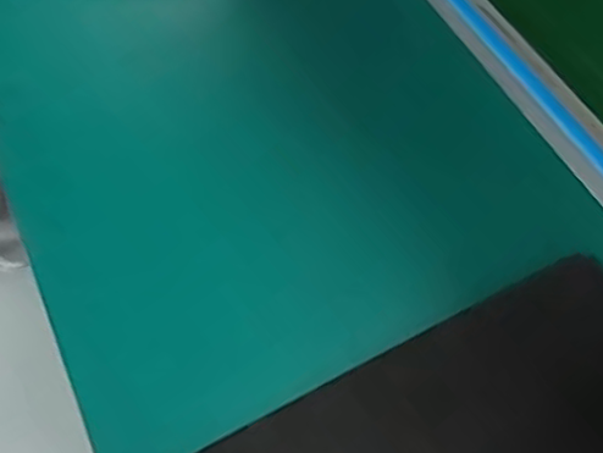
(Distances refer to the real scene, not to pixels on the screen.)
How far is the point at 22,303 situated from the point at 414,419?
99.1 centimetres

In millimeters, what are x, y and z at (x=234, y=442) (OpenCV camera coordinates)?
(-29, 98, 350)

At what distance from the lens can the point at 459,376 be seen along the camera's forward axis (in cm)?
35.9

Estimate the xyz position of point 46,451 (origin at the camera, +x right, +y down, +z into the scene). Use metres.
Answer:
(-0.401, 0.351, 1.235)

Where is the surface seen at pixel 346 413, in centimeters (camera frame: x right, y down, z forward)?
(2.2, 8.6, 35.1)

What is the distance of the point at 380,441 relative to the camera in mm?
345

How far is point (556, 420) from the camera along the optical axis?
1.153ft

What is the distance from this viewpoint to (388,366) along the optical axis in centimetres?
36.3

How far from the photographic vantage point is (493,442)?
0.346m

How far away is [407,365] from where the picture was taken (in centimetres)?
36.2

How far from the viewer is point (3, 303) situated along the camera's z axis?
3.982ft

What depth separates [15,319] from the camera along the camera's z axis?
3.996ft

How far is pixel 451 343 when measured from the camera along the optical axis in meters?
0.365

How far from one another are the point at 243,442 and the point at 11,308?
3.180 ft
